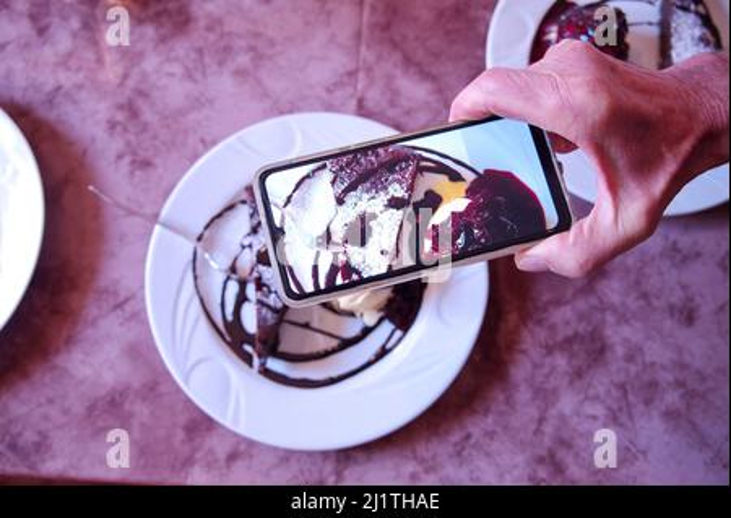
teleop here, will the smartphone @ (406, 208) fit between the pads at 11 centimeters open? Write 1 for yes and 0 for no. 1
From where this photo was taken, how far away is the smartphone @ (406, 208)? 59.2 centimeters.
